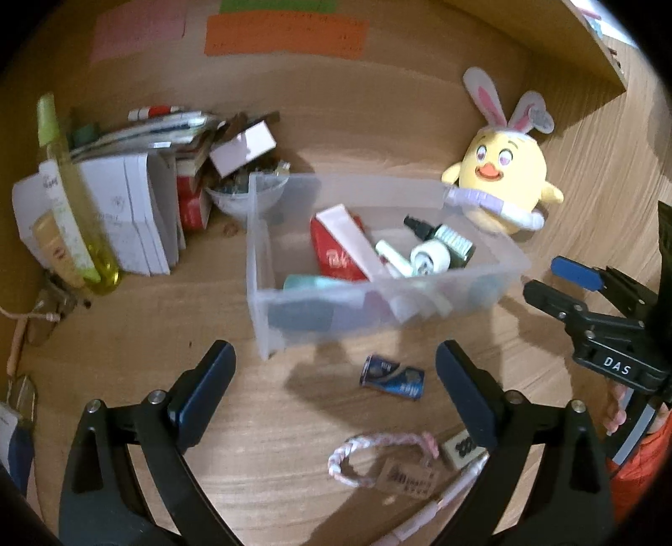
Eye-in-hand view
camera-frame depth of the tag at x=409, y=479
12.0 centimeters

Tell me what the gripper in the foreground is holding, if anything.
It isn't holding anything.

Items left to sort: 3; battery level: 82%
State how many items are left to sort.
3 items

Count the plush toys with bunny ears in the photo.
There is one plush toy with bunny ears.

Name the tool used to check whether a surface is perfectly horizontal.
A spirit level

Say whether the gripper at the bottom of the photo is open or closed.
The gripper is open, with its two jaws wide apart.

